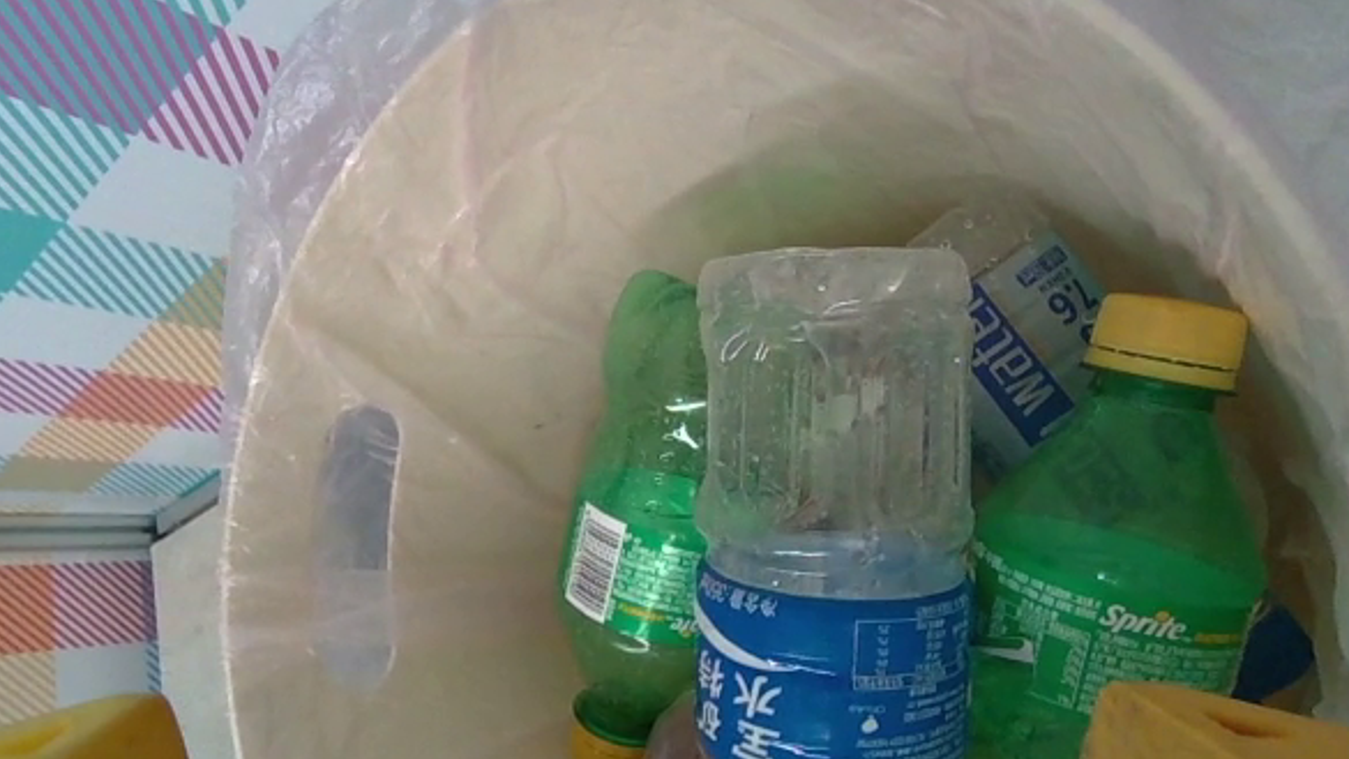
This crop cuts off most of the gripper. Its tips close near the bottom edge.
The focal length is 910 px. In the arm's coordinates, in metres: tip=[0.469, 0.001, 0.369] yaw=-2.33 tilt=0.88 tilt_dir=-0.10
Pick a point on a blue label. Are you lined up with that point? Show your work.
Blue label: pixel (835, 700)
Spot straight below the gripper: (1007, 646)
Offset right in the image ≈ -0.026 m
Offset up in the image ≈ -0.009 m
Image right, in the arm's axes = (cos(yaw), sin(yaw)) = (cos(-2.33), sin(-2.33)) = (-0.688, -0.725)
Image up, in the arm's axes = (-sin(yaw), cos(yaw)) = (0.725, -0.688)
Move = offset right × image right + offset up × image up = -0.026 × (-0.688, -0.725) + (-0.009) × (0.725, -0.688) = (0.011, 0.025) m
Goal = tip + move = (0.469, 0.001) + (0.011, 0.025) = (0.480, 0.026) m
Distance to move = √(0.011² + 0.025²) = 0.027 m
Lined up (within 0.02 m)? 0.027 ≥ 0.02, so no
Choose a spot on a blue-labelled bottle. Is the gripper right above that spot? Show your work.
Blue-labelled bottle: pixel (835, 497)
Spot straight below the gripper: (1007, 646)
Offset right in the image ≈ -0.022 m
Offset up in the image ≈ 0.032 m
Image right, in the arm's axes = (cos(yaw), sin(yaw)) = (cos(-2.33), sin(-2.33)) = (-0.688, -0.725)
Image up, in the arm's axes = (-sin(yaw), cos(yaw)) = (0.725, -0.688)
Move = offset right × image right + offset up × image up = -0.022 × (-0.688, -0.725) + 0.032 × (0.725, -0.688) = (0.038, -0.006) m
Goal = tip + move = (0.469, 0.001) + (0.038, -0.006) = (0.507, -0.005) m
Distance to move = √(0.038² + (-0.006)²) = 0.038 m
Lined up (within 0.02 m)? 0.038 ≥ 0.02, so no
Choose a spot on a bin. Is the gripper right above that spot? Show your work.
Bin: pixel (669, 58)
Spot straight below the gripper: (1007, 646)
Offset right in the image ≈ -0.055 m
Offset up in the image ≈ 0.144 m
Image right, in the arm's axes = (cos(yaw), sin(yaw)) = (cos(-2.33), sin(-2.33)) = (-0.688, -0.725)
Image up, in the arm's axes = (-sin(yaw), cos(yaw)) = (0.725, -0.688)
Move = offset right × image right + offset up × image up = -0.055 × (-0.688, -0.725) + 0.144 × (0.725, -0.688) = (0.142, -0.059) m
Goal = tip + move = (0.469, 0.001) + (0.142, -0.059) = (0.611, -0.058) m
Distance to move = √(0.142² + (-0.059)²) = 0.154 m
Lined up (within 0.02 m)? 0.154 ≥ 0.02, so no
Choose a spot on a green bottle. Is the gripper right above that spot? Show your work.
Green bottle: pixel (635, 545)
Spot straight below the gripper: (1007, 646)
Offset right in the image ≈ -0.095 m
Offset up in the image ≈ 0.026 m
Image right, in the arm's axes = (cos(yaw), sin(yaw)) = (cos(-2.33), sin(-2.33)) = (-0.688, -0.725)
Image up, in the arm's axes = (-sin(yaw), cos(yaw)) = (0.725, -0.688)
Move = offset right × image right + offset up × image up = -0.095 × (-0.688, -0.725) + 0.026 × (0.725, -0.688) = (0.084, 0.051) m
Goal = tip + move = (0.469, 0.001) + (0.084, 0.051) = (0.553, 0.052) m
Distance to move = √(0.084² + 0.051²) = 0.098 m
Lined up (within 0.02 m)? 0.098 ≥ 0.02, so no
